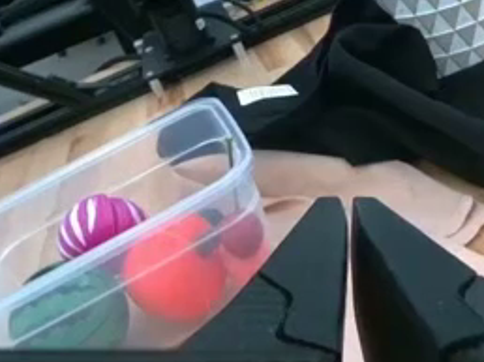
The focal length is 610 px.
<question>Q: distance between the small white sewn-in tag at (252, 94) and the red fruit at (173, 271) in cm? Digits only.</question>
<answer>16.5</answer>
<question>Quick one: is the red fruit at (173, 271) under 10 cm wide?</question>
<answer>Yep.</answer>
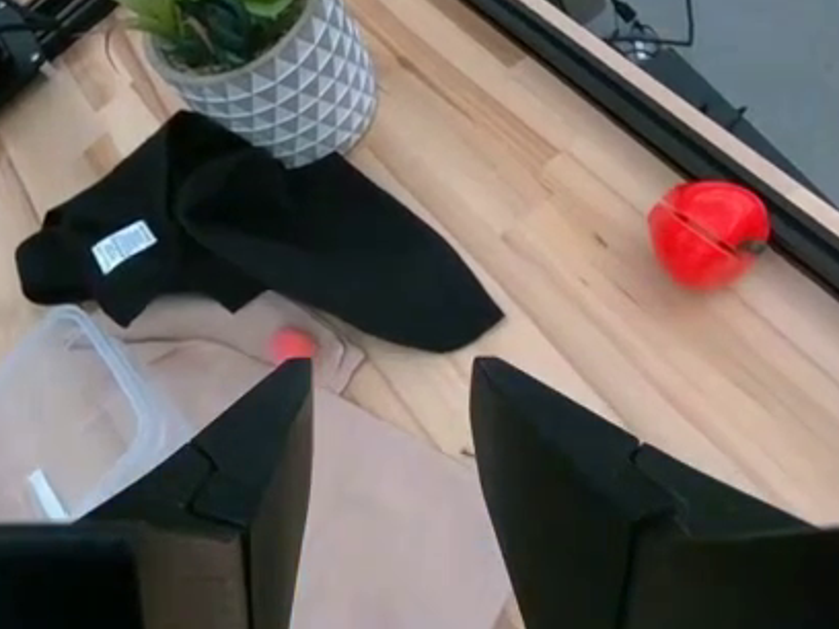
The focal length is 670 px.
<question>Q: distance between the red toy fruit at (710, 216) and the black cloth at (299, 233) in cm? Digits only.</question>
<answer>25.2</answer>
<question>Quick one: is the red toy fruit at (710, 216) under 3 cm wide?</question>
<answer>Nope.</answer>
